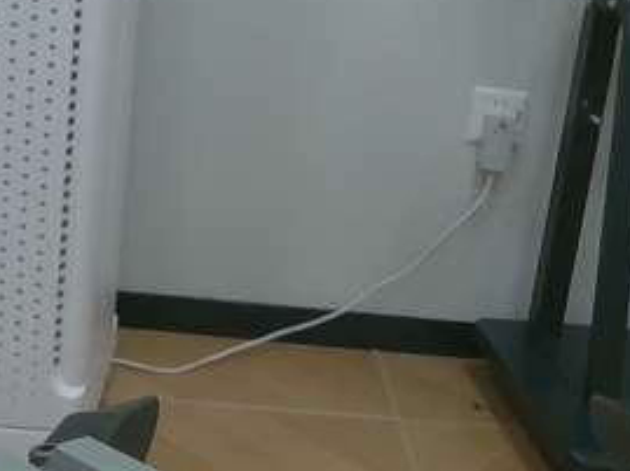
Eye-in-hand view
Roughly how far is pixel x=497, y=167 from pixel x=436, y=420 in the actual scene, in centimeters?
38.7 cm
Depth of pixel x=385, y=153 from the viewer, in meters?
1.399 m
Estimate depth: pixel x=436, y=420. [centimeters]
126.7 cm
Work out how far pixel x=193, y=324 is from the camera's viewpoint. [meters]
1.447 m
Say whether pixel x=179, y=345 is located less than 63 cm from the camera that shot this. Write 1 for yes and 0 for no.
0
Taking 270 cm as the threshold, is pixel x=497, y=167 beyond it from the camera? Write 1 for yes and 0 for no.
0
